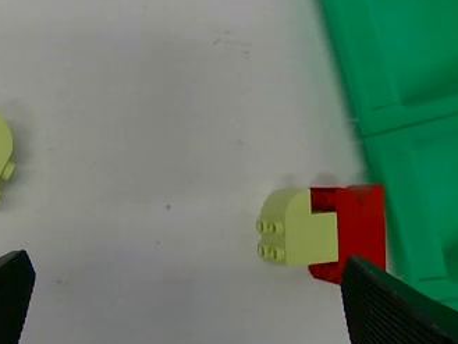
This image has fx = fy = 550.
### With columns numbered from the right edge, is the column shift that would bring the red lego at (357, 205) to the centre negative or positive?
positive

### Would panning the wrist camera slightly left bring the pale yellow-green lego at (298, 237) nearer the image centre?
no

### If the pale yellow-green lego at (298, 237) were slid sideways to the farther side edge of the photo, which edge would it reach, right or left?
left

